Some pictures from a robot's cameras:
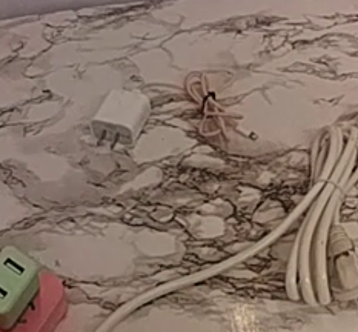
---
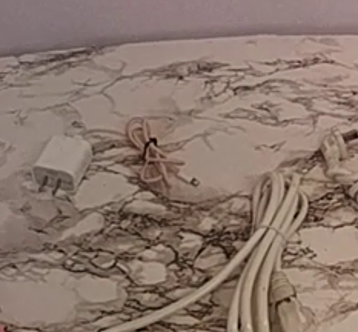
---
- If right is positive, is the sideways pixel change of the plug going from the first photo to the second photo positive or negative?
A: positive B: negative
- B: negative
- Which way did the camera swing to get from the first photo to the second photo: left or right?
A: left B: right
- B: right
